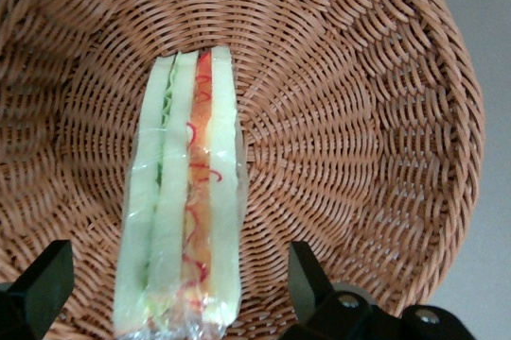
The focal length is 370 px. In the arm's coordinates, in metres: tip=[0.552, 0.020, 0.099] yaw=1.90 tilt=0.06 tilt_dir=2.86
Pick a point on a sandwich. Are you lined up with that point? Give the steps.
Sandwich: pixel (186, 210)
Going straight down, the gripper lands at: (183, 245)
Gap right in the image ~ 0.002 m
Gap up in the image ~ 0.017 m
Image right, in the arm's axes = (cos(yaw), sin(yaw)) = (cos(1.90), sin(1.90)) = (-0.323, 0.946)
Image up, in the arm's axes = (-sin(yaw), cos(yaw)) = (-0.946, -0.323)
Move = gap right * image right + gap up * image up = 0.002 * (-0.323, 0.946) + 0.017 * (-0.946, -0.323) = (-0.017, -0.004) m
New position = tip + move = (0.552, 0.020) + (-0.017, -0.004) = (0.535, 0.016) m
Length of the move = sqrt((-0.017)**2 + (-0.004)**2) = 0.017 m
Lined up (within 0.02 m)? 0.017 < 0.02, so yes
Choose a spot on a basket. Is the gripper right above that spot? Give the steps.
Basket: pixel (359, 85)
Going straight down, the gripper lands at: (183, 245)
Gap right in the image ~ 0.113 m
Gap up in the image ~ 0.070 m
Image right, in the arm's axes = (cos(yaw), sin(yaw)) = (cos(1.90), sin(1.90)) = (-0.323, 0.946)
Image up, in the arm's axes = (-sin(yaw), cos(yaw)) = (-0.946, -0.323)
Move = gap right * image right + gap up * image up = 0.113 * (-0.323, 0.946) + 0.070 * (-0.946, -0.323) = (-0.103, 0.084) m
New position = tip + move = (0.552, 0.020) + (-0.103, 0.084) = (0.449, 0.104) m
Length of the move = sqrt((-0.103)**2 + 0.084**2) = 0.133 m
Lined up (within 0.02 m)? 0.133 >= 0.02, so no
